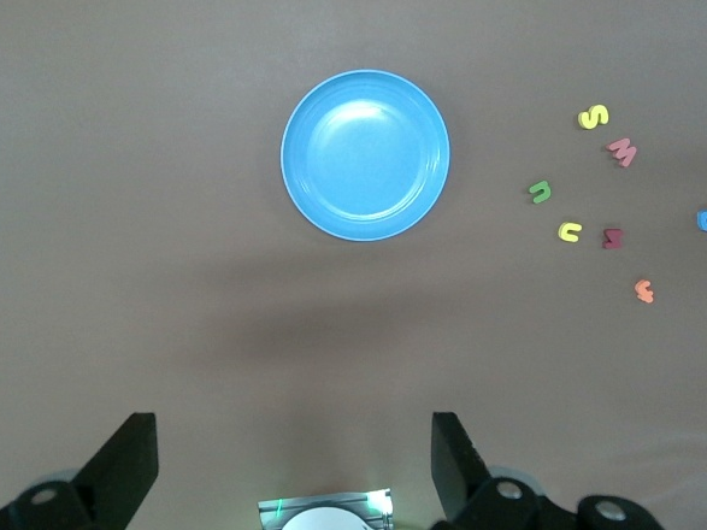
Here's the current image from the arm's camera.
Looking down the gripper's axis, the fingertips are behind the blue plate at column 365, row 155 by 411 millimeters.
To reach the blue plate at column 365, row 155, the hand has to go right.
